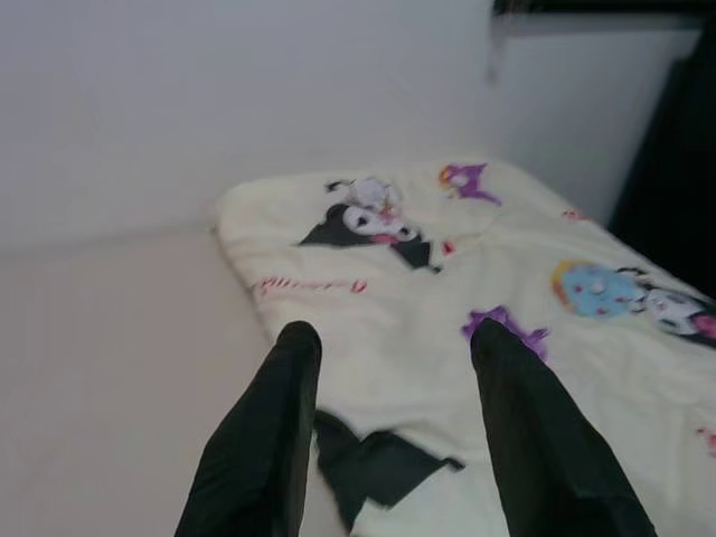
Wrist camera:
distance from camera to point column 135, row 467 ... 431 millimeters
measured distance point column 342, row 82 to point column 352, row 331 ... 457 millimeters
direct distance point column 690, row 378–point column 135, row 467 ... 597 millimeters
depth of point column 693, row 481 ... 410 millimeters
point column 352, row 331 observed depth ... 513 millimeters
